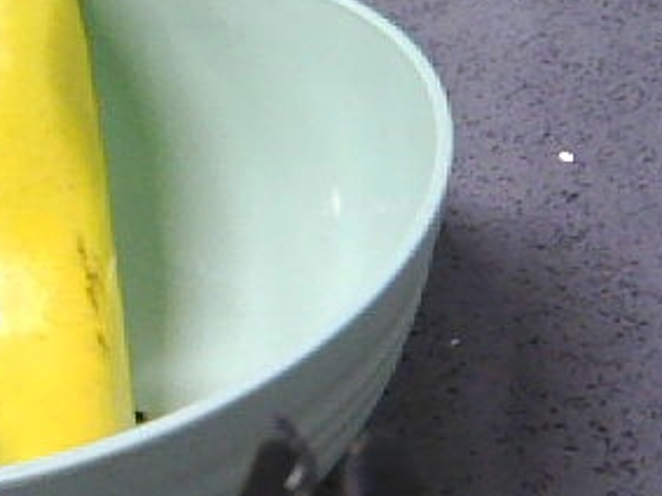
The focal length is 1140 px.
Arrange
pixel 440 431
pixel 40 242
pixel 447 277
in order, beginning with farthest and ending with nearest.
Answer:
pixel 447 277 > pixel 440 431 > pixel 40 242

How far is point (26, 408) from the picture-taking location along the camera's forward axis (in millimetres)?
260

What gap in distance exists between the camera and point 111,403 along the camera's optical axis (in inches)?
10.55

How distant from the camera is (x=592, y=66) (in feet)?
1.466

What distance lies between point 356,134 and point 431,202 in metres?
0.081

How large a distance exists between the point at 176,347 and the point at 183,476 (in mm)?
131

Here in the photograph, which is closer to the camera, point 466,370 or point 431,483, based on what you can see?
point 431,483

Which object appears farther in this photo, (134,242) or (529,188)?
(529,188)

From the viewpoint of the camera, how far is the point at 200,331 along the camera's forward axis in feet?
1.079

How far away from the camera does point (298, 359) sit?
0.194 m

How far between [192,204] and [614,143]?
0.155 metres

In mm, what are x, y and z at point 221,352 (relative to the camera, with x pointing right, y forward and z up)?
(-31, 323, -29)

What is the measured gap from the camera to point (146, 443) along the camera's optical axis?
0.185 meters

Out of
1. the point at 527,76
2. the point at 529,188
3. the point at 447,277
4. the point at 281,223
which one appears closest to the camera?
the point at 281,223

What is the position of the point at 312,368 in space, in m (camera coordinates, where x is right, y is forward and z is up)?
(-0.003, 0.199, -0.021)

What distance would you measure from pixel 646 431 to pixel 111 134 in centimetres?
17.5

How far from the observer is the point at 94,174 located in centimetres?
29.9

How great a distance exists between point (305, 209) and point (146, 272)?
2.09 inches

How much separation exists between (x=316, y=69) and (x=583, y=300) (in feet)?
0.351

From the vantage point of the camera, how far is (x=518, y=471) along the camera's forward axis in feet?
0.966

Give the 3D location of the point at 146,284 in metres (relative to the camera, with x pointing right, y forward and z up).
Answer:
(-0.055, 0.338, -0.011)

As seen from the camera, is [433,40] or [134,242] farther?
[433,40]

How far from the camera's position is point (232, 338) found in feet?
1.068
